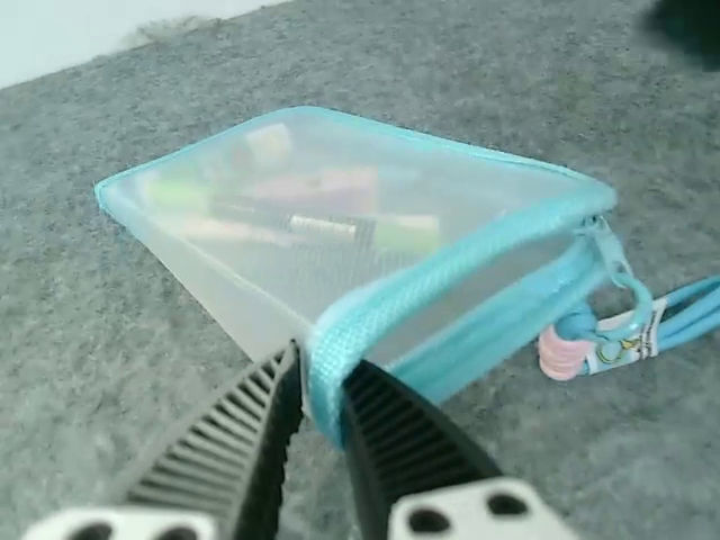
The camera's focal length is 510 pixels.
[request] Is the surface at (484, 29) at a shallower depth than the surface at (366, 484)?
[reply] no
[request] What's the camera depth reading for the surface at (218, 512) in meters? Number only.
[reply] 0.08
[request] Please tell me the depth of the surface at (258, 86) as seen from the camera. Answer in meters. Number only.
[reply] 0.31
